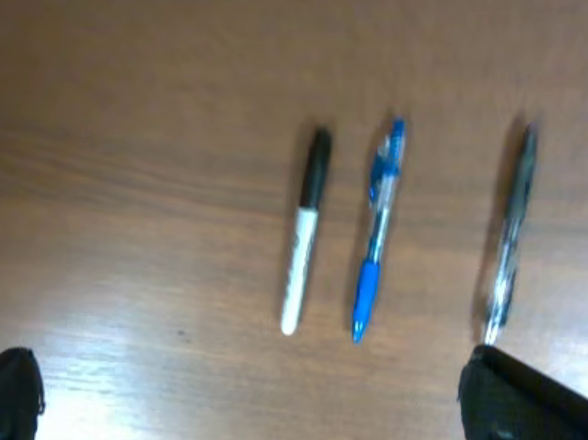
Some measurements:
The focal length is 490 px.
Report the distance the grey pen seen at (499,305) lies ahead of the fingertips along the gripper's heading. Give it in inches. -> About 6 in along the axis.
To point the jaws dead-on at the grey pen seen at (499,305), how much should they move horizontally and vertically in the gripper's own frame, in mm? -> Move the gripper 145 mm to the right and 112 mm down.
